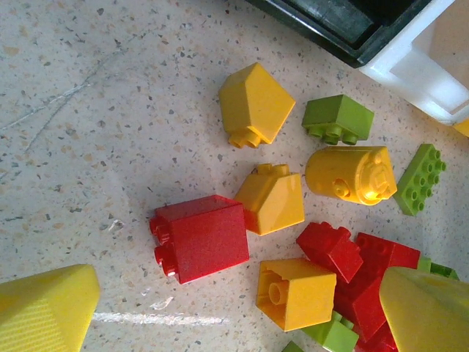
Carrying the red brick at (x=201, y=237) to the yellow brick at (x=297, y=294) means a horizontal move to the right in the frame.
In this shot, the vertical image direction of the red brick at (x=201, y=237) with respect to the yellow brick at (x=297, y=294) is up.
